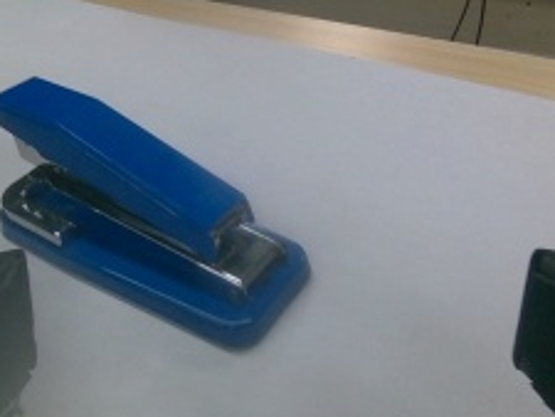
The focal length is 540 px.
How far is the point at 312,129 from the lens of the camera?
283 mm

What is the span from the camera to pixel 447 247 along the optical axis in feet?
0.699

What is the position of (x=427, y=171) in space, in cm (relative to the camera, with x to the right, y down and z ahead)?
(6.8, -1.6, 25.2)

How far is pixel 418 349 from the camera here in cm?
17.6

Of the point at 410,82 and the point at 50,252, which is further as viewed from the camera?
the point at 410,82

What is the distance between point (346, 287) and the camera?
0.649 feet

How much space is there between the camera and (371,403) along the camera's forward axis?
16.1 centimetres

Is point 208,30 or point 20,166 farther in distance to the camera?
point 208,30

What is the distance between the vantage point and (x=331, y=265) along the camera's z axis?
0.679 ft

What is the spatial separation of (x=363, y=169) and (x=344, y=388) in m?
0.118

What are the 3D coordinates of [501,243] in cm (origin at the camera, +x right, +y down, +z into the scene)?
(8.6, 1.4, 21.5)

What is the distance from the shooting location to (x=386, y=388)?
165 millimetres

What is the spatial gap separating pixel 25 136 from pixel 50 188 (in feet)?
0.077

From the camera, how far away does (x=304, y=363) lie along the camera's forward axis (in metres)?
0.172

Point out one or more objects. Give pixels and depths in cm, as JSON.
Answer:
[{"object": "stapler", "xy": [151, 223], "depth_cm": 19.4}]

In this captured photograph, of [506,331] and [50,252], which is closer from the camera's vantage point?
[506,331]

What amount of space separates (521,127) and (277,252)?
160 mm

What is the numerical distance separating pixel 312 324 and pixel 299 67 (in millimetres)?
201
